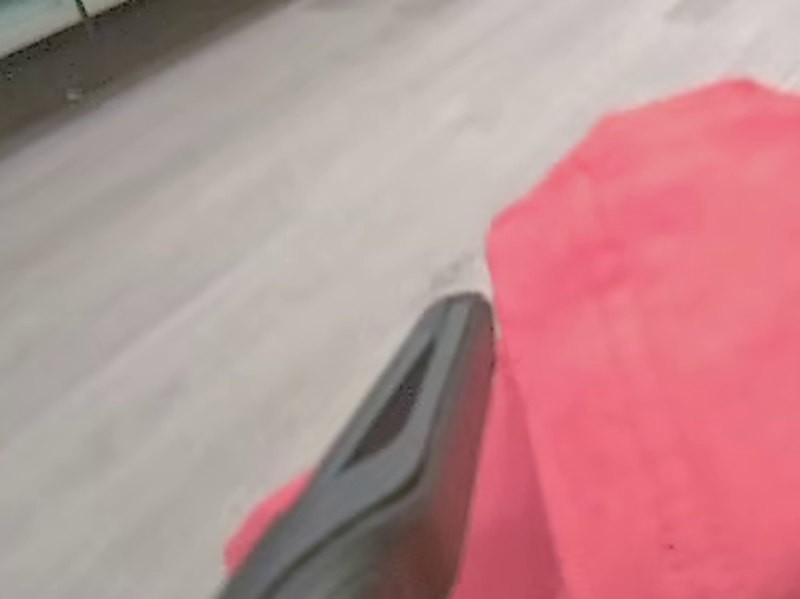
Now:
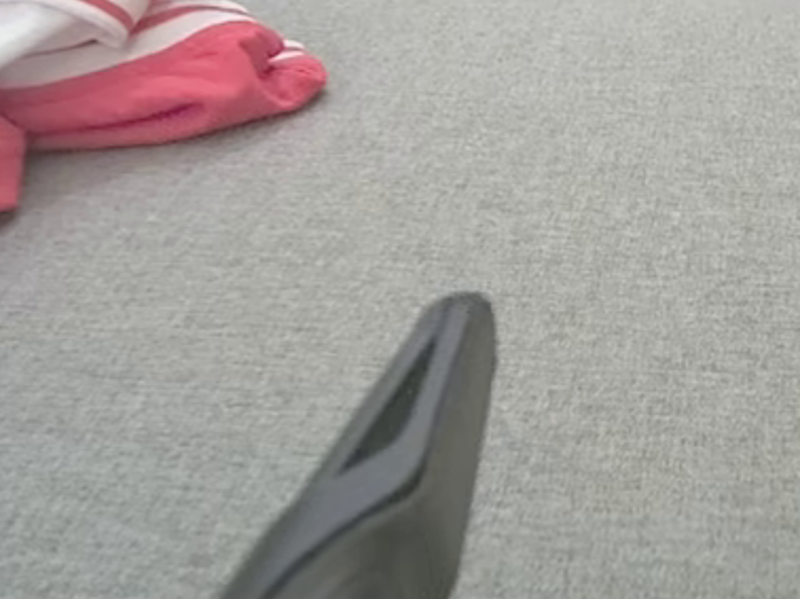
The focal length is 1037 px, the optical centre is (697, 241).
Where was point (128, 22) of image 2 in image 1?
out of view
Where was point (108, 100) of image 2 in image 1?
out of view
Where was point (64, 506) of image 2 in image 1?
out of view
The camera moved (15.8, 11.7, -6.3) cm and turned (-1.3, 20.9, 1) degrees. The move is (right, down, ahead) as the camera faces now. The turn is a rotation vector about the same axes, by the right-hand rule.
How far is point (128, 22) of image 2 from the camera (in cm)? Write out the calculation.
Same point in image 1: out of view, so can't triangulate
Depth by eye ≈ 27.2 cm
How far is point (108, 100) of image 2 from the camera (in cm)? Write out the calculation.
Same point in image 1: out of view, so can't triangulate
Depth by eye ≈ 27.0 cm
